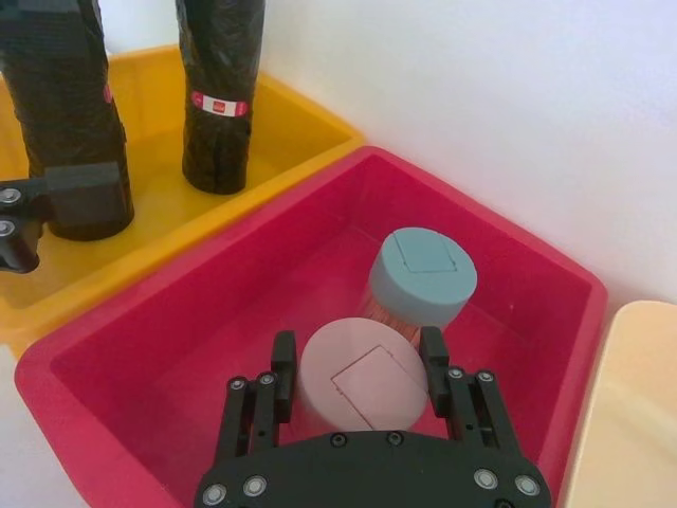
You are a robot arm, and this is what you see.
Let's figure out how wide the grey-lidded jar at (423, 277) is.
[1] 44 mm
[2] 28 mm
Answer:
[1]
At what distance from the camera does the garbage bag at (62, 101) appear?
[1] 190 mm
[2] 269 mm
Answer:
[1]
what's the real distance the pink-lidded jar at (354, 382) to the garbage bag at (62, 101)
[1] 40 mm
[2] 183 mm
[3] 86 mm
[4] 388 mm
Answer:
[2]
What is the depth value of the grey-lidded jar at (423, 277)?
[1] 185 mm
[2] 308 mm
Answer:
[1]
